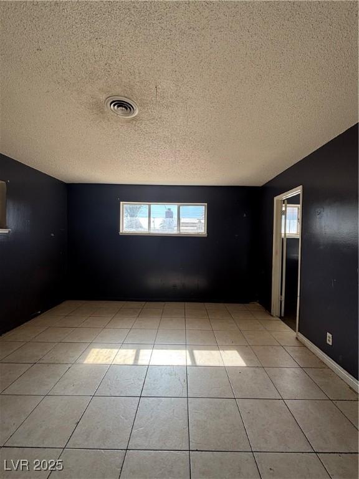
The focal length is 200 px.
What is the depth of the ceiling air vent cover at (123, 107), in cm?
158.8
